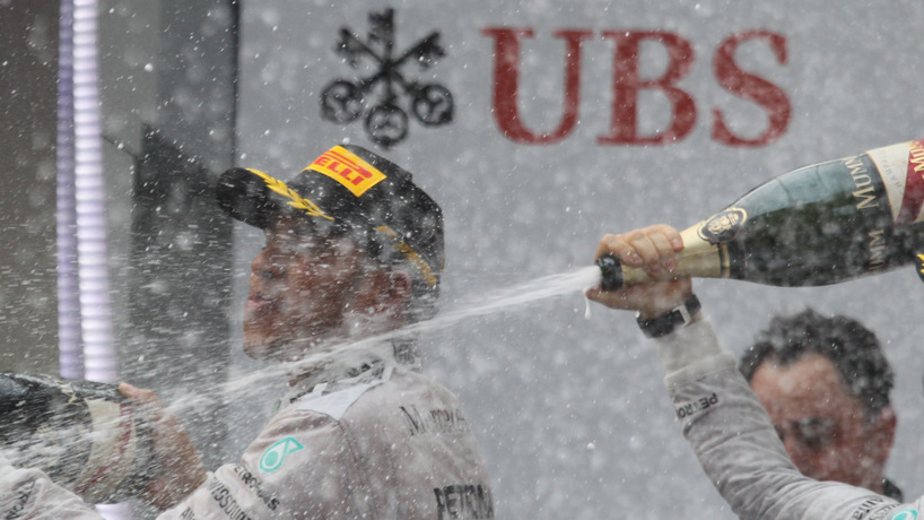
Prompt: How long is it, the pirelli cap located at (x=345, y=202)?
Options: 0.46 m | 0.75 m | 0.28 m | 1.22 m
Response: 0.28 m

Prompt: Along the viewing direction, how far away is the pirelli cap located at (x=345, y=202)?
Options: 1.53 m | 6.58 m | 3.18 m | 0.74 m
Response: 1.53 m

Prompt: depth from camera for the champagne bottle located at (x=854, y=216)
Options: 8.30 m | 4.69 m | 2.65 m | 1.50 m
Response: 1.50 m

